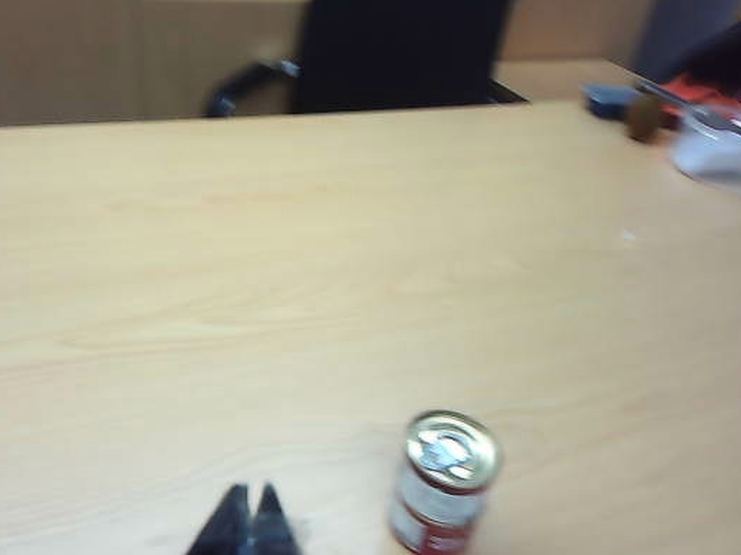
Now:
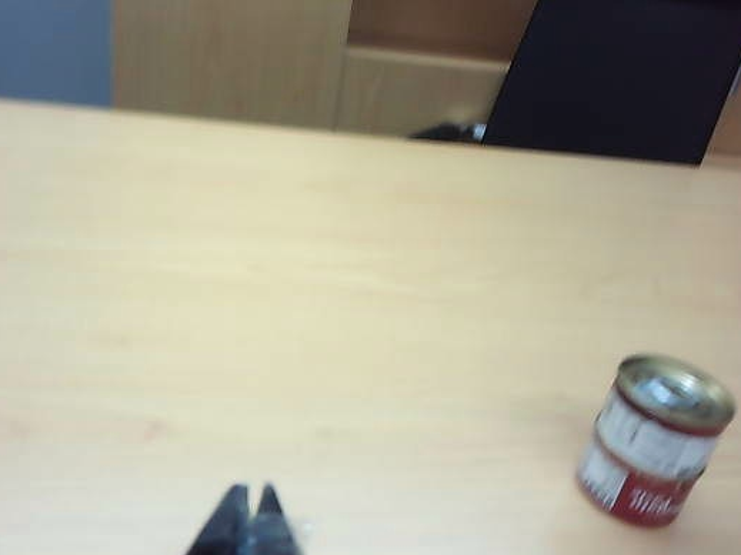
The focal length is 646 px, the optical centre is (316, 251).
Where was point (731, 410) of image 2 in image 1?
[499, 463]
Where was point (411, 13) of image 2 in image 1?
out of view
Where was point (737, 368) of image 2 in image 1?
[515, 352]
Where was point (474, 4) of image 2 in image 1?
out of view
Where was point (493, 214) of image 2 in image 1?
[303, 209]
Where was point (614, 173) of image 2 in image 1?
[412, 129]
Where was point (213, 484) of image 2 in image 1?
out of view
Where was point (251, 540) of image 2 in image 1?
on the gripper
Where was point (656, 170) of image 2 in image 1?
[448, 117]
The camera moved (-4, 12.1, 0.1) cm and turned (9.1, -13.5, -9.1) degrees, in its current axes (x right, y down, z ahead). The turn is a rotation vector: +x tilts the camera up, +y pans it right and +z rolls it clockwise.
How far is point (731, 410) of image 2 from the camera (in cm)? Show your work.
Same point in image 1: (499, 463)
Lens distortion: small
Without the rotation = (499, 463) rotated by (-9.1, 13.5, 9.1) degrees = (647, 658)
Shift in y = 658 - 410 = 248 px
Pixels from centre = 658 - 251 = 407 px
Depth = (focal length * move down - pixels from centre * move ahead) / shift = (646 * 12.1 - 407 * 0.1) / 248 = (7816.6 - 40.7) / 248 = 7775.9 / 248 = 31.4 cm
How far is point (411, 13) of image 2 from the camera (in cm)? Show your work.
Same point in image 1: out of view, so can't triangulate
Depth ≈ 187.0 cm
